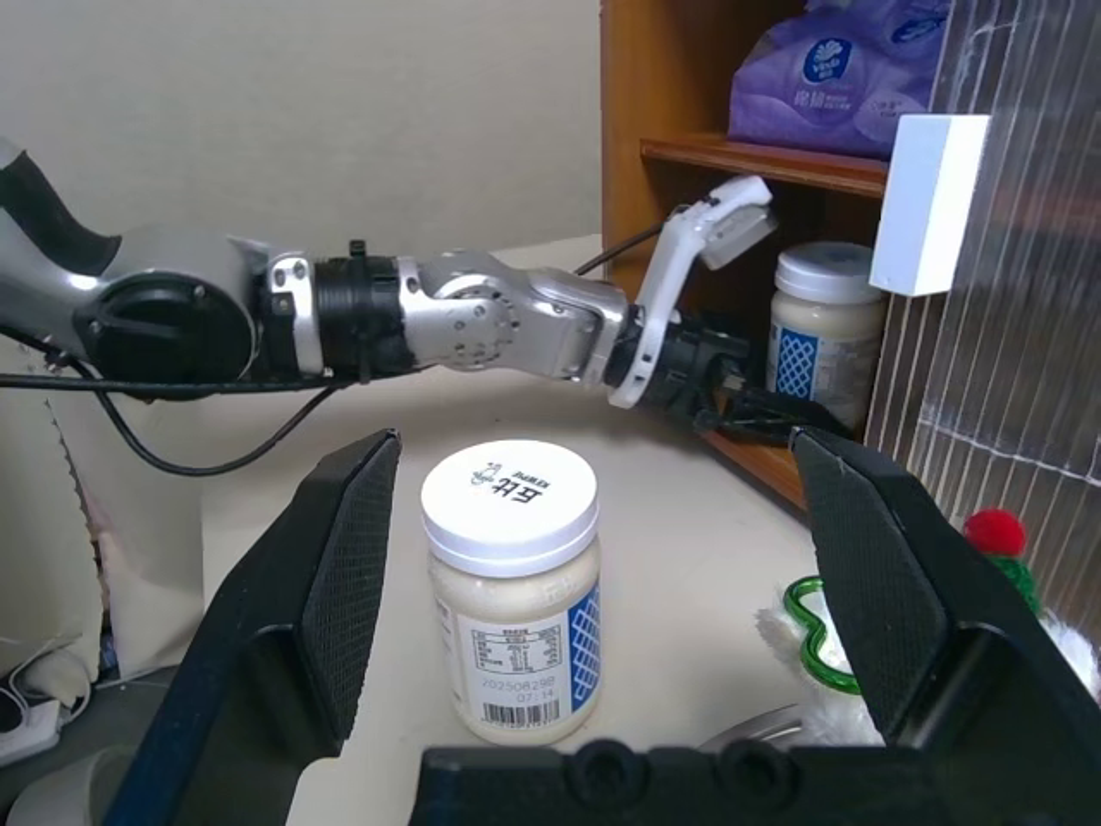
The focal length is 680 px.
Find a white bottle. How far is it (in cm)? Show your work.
Position in the image: (510, 506)
Endpoints: (436, 596), (597, 589)
Apparent span = √((597 − 436)² + (596 − 589)²) = 161 px
True span ≈ 4.9 cm
Depth = focal length × true span ÷ apparent span = 680 × 4.9 ÷ 161 = 20.7 cm
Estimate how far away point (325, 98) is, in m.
0.840
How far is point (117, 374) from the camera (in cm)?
28.2
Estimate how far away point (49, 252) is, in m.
0.261
